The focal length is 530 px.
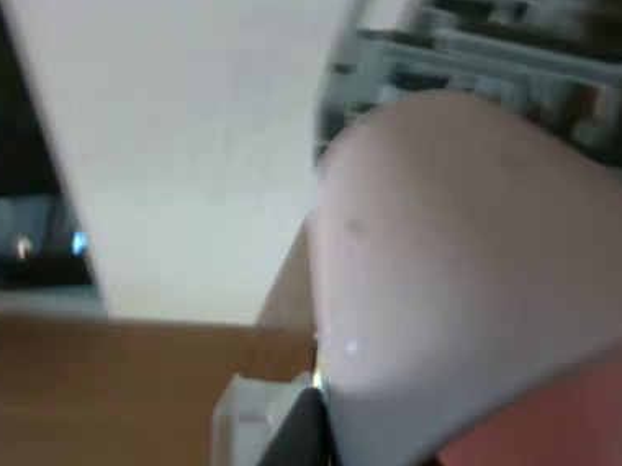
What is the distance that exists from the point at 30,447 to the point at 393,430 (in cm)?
131.0

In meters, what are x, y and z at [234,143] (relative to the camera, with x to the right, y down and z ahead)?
(-0.095, -0.114, 0.679)

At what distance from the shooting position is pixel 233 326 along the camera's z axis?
4.475ft

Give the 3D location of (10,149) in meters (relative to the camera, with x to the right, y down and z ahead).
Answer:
(-0.714, -0.199, 1.300)

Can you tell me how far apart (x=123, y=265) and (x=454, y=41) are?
947 mm

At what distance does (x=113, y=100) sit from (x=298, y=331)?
0.429 m

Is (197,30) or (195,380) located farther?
(195,380)

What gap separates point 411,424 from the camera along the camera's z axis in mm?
68

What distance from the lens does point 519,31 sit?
194 mm

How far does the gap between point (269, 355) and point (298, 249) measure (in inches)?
12.10

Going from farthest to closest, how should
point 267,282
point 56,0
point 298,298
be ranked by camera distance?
point 267,282 > point 298,298 > point 56,0

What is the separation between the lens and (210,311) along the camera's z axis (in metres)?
1.265

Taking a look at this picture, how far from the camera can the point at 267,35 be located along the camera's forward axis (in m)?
0.521

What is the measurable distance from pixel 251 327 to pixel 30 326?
20.17 inches

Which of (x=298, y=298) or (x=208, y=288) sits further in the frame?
(x=208, y=288)

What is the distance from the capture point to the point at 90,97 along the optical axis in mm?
613

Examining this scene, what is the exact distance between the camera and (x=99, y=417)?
1.207 m

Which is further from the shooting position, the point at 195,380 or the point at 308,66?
the point at 195,380

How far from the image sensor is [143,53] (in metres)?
0.549

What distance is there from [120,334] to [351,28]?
1.149m

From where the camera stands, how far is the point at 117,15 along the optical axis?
508 mm

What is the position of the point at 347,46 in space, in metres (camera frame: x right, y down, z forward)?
(0.023, -0.116, 0.331)

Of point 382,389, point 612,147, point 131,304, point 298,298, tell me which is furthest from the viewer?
point 131,304
